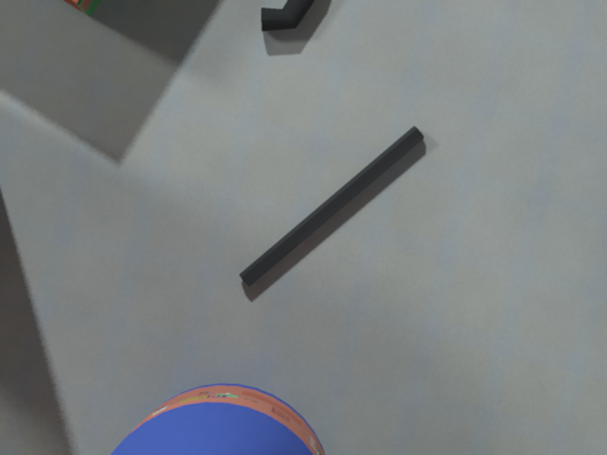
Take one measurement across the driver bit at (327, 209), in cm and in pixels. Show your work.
Physical span ≈ 6.7 cm
Opposite edges: (243, 281), (420, 131)
Apparent span = √((420 - 243)² + (281 - 131)²) = 232 px
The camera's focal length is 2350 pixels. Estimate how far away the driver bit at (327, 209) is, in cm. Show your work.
Distance from the camera = focal length × physical span / apparent span = 2350 × 6.7 / 232 = 67.9 cm
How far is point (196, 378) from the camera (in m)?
0.681
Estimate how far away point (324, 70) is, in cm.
68.3
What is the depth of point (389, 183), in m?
0.682
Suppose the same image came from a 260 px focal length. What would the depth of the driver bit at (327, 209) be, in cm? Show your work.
Distance from the camera = focal length × physical span / apparent span = 260 × 6.7 / 232 = 7.5 cm
